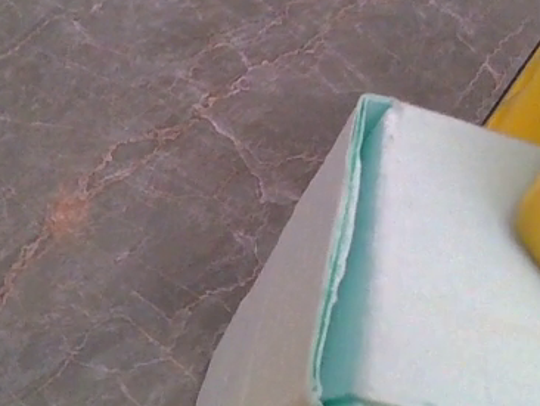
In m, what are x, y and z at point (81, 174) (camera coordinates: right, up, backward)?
(-0.058, 0.009, -0.175)

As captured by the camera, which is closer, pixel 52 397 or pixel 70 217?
pixel 52 397

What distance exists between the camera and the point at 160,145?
0.190 metres

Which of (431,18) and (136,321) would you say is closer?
(136,321)

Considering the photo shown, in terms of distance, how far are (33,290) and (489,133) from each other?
0.122m

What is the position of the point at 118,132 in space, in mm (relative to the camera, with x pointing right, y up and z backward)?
(-50, 23, -189)

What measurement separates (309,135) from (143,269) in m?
0.082

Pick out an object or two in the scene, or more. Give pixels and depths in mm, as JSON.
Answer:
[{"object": "paper box", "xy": [446, 265], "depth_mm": 64}]

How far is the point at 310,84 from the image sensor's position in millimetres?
227

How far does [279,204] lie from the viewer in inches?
7.46

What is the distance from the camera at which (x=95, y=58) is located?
0.672 feet

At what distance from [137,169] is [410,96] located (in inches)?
4.68

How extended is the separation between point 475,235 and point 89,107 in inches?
6.04

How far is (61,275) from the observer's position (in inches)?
6.11

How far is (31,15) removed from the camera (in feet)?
0.683

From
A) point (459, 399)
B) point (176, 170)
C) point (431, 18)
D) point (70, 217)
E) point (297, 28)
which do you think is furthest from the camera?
point (431, 18)

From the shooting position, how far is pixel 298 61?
0.233 metres

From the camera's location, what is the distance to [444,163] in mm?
71
